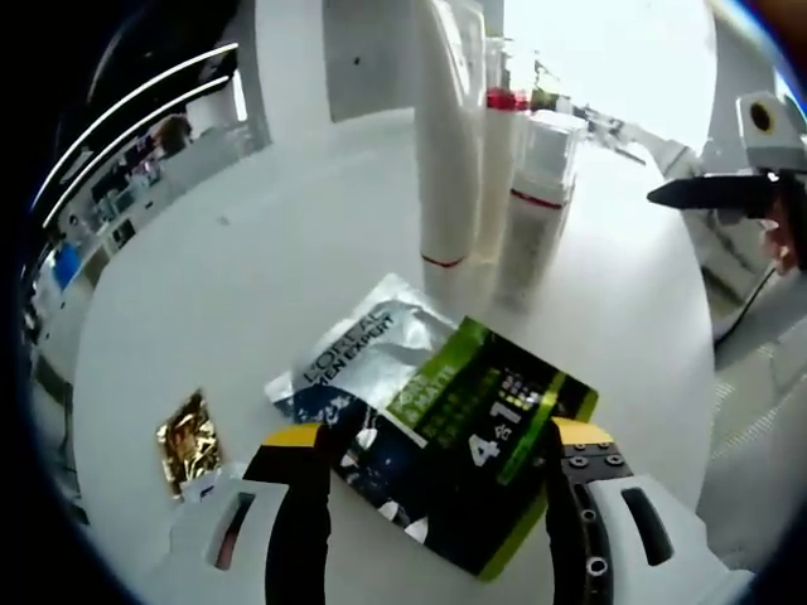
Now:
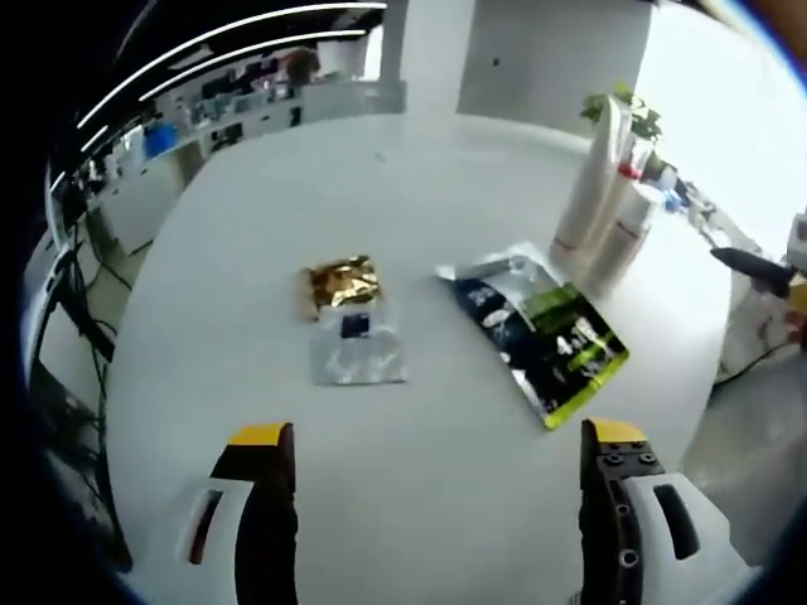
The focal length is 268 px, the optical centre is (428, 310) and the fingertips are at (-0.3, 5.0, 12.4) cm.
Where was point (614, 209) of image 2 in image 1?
[505, 172]
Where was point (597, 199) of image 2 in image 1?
[467, 165]
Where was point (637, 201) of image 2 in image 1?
[540, 142]
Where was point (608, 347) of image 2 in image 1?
[560, 402]
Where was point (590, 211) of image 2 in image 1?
[463, 188]
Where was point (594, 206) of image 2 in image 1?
[467, 177]
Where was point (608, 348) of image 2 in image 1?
[560, 405]
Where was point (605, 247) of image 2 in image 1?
[510, 236]
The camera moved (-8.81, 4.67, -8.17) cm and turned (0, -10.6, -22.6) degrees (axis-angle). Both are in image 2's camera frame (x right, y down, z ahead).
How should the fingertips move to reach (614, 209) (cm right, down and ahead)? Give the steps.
Same point in image 1: (505, 172)
Lens distortion: too large to triangulate
Depth by eye ≈ 20.0 cm
Right of the camera ≈ 18.0 cm
Down from the camera ≈ -9.8 cm
From the fingertips = (right, down, depth) − fingertips = (18.0, -9.8, 20.0) − (-0.3, 5.0, 12.4) = (18.3, -14.8, 7.6) cm
Would the fingertips close on that exact spot? no
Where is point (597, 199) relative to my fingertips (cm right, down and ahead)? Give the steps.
Same point in image 1: (467, 165)
Lens distortion: too large to triangulate
Depth by eye ≈ 18.7 cm
Right of the camera ≈ 14.8 cm
Down from the camera ≈ -9.8 cm
From the fingertips = (right, down, depth) − fingertips = (14.8, -9.8, 18.7) − (-0.3, 5.0, 12.4) = (15.1, -14.8, 6.3) cm
Would the fingertips close on that exact spot? no
